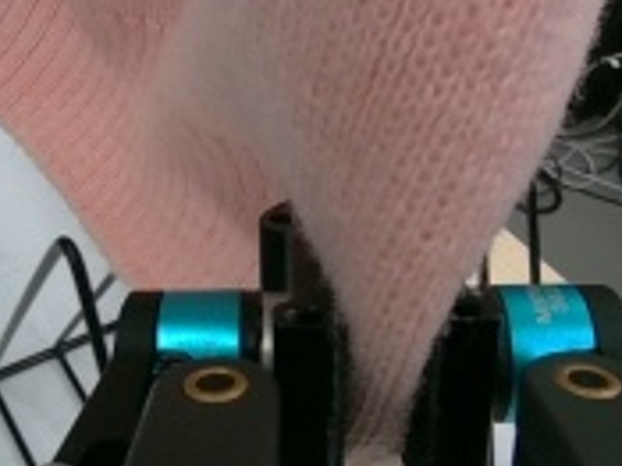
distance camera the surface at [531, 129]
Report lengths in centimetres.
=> Roughly 7.3 cm.
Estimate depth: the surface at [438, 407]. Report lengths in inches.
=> Roughly 3.5 in.
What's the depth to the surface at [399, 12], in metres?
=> Roughly 0.068 m.
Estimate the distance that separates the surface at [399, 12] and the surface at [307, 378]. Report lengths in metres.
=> Roughly 0.040 m.
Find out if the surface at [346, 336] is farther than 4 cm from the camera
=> Yep.
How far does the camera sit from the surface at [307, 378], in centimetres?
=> Roughly 8.5 cm.
